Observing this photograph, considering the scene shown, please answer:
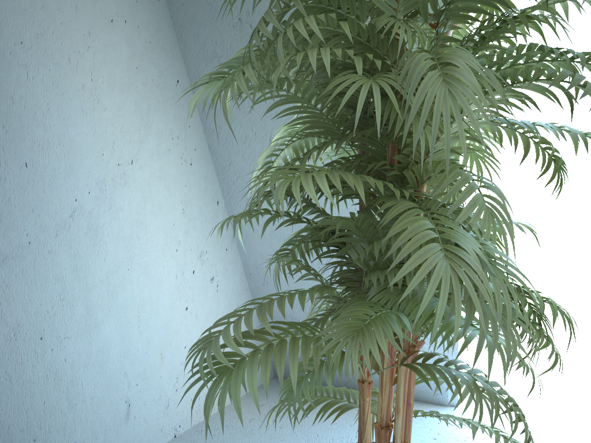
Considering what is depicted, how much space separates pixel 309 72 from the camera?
0.97 metres

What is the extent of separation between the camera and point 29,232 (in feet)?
4.88

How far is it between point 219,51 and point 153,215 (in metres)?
0.72

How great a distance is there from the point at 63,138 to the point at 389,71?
1089 mm

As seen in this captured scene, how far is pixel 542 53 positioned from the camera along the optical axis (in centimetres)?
100

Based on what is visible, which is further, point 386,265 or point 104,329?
point 104,329

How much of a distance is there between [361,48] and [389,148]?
230 mm

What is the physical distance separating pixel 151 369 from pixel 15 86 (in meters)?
1.18

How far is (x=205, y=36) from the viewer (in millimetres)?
2069

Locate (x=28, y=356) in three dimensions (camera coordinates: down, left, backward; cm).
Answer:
(40, 78, -150)

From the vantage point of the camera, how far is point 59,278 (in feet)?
5.24

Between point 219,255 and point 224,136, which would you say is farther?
point 219,255

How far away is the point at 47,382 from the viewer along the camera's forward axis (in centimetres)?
157

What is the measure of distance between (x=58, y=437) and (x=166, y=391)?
580 mm

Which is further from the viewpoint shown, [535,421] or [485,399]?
[535,421]

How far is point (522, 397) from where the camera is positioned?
2964mm

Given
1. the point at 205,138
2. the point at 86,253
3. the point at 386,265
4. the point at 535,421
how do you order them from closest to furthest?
the point at 386,265 < the point at 86,253 < the point at 205,138 < the point at 535,421

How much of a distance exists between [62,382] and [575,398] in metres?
2.75

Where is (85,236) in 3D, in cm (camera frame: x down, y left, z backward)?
(5, 69, -169)

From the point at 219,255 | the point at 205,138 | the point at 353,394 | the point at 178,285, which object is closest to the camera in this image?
the point at 353,394

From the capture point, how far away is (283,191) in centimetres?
78

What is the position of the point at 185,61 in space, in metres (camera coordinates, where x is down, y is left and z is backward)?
(-0.68, 0.47, -2.17)

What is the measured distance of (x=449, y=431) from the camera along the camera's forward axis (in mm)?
2497
